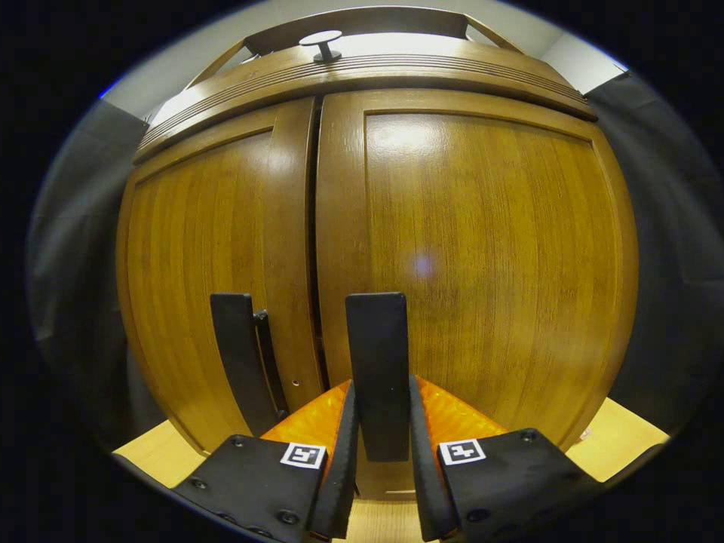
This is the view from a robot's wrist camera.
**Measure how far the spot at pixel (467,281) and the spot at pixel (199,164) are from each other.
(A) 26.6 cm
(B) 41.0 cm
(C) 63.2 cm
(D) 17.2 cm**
(A)

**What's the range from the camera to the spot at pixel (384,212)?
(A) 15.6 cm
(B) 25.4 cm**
(A)

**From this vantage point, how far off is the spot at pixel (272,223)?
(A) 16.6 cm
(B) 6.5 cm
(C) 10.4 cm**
(A)

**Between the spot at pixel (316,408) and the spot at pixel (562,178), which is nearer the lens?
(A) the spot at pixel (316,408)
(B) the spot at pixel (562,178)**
(A)

